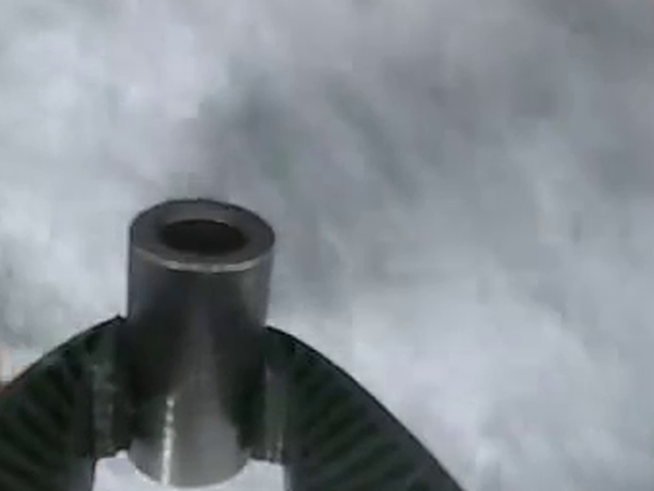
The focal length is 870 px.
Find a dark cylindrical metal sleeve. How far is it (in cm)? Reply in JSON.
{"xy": [196, 437], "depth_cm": 11.5}
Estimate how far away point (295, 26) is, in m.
0.13
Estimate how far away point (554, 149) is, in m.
0.13
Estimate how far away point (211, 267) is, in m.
0.11
